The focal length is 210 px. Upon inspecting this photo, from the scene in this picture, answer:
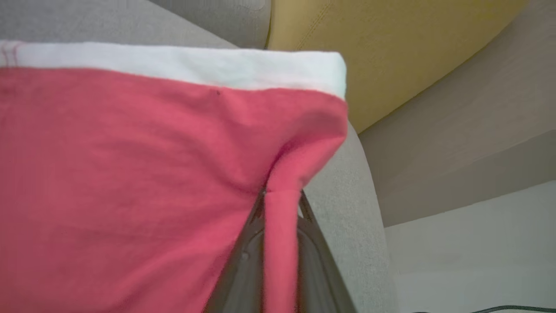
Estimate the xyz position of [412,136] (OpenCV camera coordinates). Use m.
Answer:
(0.296, -0.083, 0.471)

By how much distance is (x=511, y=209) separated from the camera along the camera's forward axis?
483mm

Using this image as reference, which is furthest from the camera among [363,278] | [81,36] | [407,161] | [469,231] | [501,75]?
[469,231]

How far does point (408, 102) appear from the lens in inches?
19.16

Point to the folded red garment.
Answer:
(108, 174)

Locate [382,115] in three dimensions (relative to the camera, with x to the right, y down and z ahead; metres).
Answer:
(0.250, -0.140, 0.509)

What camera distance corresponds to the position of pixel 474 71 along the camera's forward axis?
384mm

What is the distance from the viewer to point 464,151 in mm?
380

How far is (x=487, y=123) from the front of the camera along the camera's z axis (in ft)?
1.172

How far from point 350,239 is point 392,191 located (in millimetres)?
321

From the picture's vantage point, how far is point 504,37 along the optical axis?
1.152 feet

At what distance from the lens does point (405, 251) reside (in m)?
0.679

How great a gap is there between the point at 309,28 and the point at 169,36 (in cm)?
24.4

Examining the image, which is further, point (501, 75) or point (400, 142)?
point (400, 142)

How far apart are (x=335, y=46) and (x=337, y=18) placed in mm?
43

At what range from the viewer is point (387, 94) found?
45.2 cm

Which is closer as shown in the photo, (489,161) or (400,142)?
(489,161)

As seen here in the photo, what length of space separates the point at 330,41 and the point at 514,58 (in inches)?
12.34
